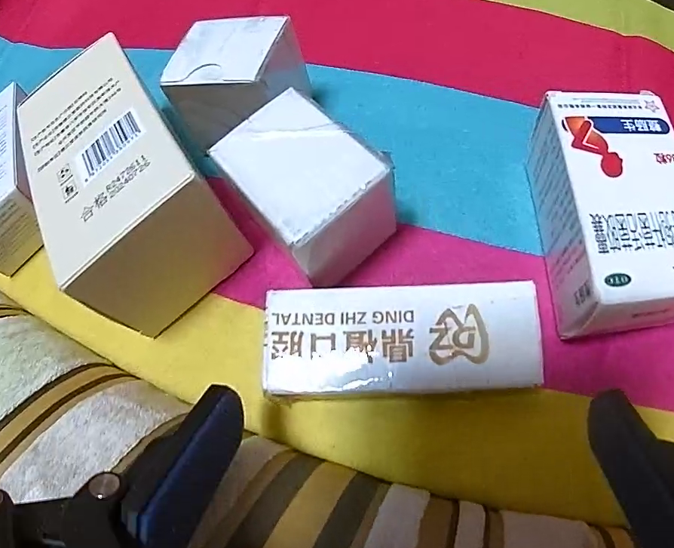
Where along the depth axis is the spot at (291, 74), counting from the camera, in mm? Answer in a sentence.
Measured from the camera, the spot at (291, 74) is 154 mm away.
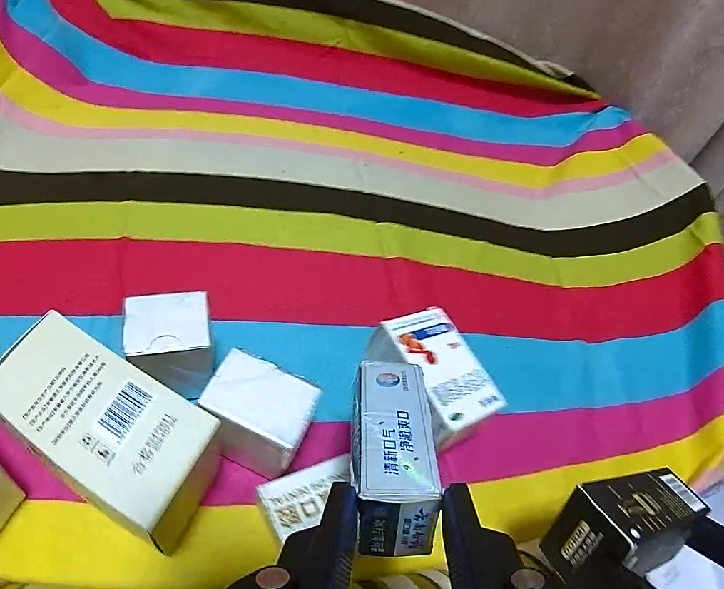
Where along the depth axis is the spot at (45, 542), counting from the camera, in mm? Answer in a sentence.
Measured from the camera, the spot at (45, 542) is 132 mm away.
